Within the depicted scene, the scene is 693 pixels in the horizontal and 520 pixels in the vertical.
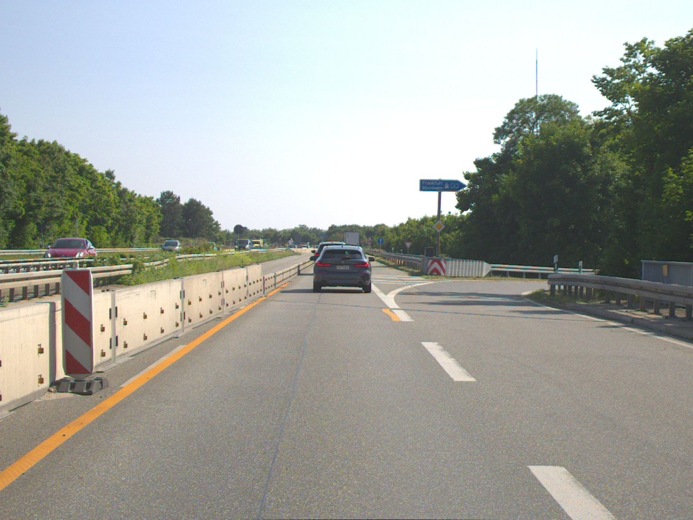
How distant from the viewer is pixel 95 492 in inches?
350

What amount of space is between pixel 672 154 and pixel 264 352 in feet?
90.1

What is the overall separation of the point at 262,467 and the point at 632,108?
4234 cm

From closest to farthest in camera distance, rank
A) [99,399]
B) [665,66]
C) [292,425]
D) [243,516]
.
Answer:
[243,516] < [292,425] < [99,399] < [665,66]

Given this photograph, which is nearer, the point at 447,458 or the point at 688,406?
the point at 447,458

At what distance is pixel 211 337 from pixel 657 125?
81.3ft

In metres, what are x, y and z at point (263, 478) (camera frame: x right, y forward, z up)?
(-0.53, 9.44, -1.38)

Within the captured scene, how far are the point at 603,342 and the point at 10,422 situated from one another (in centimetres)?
1196

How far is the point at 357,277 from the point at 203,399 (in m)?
30.1

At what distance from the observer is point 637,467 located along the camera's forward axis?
32.7ft

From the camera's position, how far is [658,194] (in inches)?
1857

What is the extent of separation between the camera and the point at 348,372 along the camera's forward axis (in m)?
16.9

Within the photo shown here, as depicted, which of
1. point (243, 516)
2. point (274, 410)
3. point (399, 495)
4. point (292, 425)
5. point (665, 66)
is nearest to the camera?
point (243, 516)

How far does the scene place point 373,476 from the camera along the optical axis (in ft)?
31.1

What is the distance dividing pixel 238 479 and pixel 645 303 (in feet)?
76.8

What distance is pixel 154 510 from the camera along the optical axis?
8306 millimetres

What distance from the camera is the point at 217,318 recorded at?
25.8 metres

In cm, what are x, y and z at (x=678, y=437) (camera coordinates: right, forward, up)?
(258, 1149, -137)

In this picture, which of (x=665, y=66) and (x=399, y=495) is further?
(x=665, y=66)

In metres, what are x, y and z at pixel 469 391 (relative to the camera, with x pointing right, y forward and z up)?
(1.23, 14.91, -1.31)

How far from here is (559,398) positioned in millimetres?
14329

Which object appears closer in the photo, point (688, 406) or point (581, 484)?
point (581, 484)

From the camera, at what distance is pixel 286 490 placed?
8.99 metres
